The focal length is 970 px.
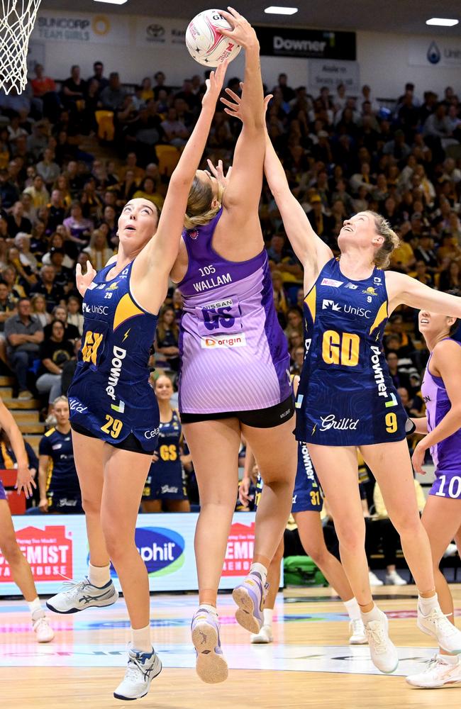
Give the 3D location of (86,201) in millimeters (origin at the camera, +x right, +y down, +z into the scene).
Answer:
(-2376, -2516, 16047)

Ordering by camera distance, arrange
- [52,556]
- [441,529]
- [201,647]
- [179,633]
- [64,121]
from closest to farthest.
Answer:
[201,647] → [441,529] → [179,633] → [52,556] → [64,121]

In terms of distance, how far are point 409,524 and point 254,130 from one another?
84.5 inches

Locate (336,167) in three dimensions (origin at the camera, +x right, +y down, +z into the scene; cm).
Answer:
(203, -358, 1866)

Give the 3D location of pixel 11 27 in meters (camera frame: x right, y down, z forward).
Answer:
(-1.58, -2.36, 7.04)

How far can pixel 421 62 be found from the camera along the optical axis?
21.4 metres

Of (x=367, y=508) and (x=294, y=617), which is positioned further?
(x=367, y=508)

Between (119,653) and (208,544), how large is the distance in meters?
2.59

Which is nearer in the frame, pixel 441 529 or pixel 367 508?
pixel 441 529

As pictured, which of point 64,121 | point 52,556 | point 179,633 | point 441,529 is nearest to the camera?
point 441,529

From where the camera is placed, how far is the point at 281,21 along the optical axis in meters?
19.8

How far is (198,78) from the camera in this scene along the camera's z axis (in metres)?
19.3

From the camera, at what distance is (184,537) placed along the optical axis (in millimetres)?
10836

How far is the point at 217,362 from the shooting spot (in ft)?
15.6

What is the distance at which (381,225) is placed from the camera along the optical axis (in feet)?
17.6

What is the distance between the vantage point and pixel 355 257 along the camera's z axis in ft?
17.4

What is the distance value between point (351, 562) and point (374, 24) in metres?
17.6

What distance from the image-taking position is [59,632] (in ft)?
27.1

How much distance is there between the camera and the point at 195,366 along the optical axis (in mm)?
4805

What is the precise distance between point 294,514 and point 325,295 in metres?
3.24

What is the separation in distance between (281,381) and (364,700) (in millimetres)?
1630

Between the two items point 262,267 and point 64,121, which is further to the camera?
point 64,121

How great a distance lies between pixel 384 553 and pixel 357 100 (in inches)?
470
